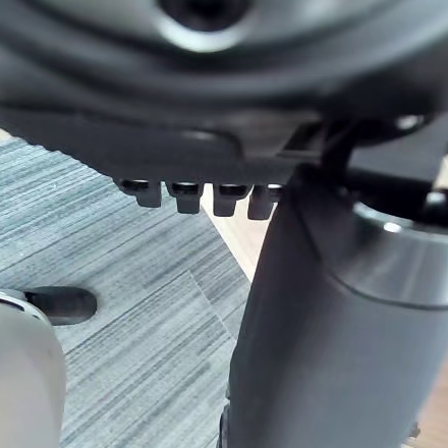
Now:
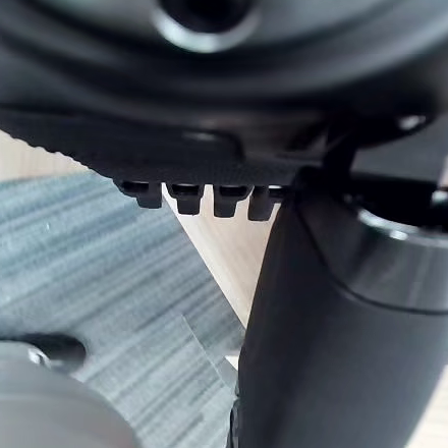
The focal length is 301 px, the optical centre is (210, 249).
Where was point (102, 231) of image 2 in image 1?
[107, 190]
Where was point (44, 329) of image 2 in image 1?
[57, 282]
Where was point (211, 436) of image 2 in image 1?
[217, 383]
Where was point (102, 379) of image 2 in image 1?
[113, 329]
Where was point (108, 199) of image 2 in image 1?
hidden
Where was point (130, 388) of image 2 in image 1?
[141, 338]
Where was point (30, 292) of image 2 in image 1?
[41, 249]
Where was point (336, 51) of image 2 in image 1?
on the gripper
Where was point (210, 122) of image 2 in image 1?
on the gripper
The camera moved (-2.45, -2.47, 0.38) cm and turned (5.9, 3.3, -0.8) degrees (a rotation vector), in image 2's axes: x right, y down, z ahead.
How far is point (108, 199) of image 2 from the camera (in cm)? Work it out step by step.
Match in image 1: hidden, so can't triangulate
Estimated depth ≈ 62.1 cm
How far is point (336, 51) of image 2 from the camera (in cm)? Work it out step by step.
Match in image 1: it moves with the camera, so can't triangulate
Estimated depth ≈ 3.8 cm
